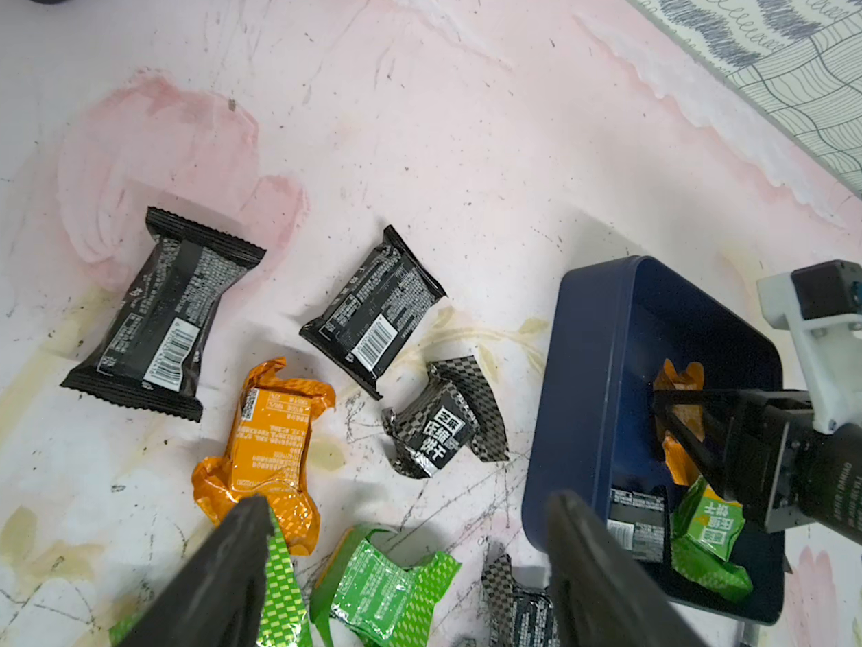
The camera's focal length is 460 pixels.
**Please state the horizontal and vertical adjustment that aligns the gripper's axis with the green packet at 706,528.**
right 217 mm / down 226 mm

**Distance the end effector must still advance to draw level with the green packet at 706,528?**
153 mm

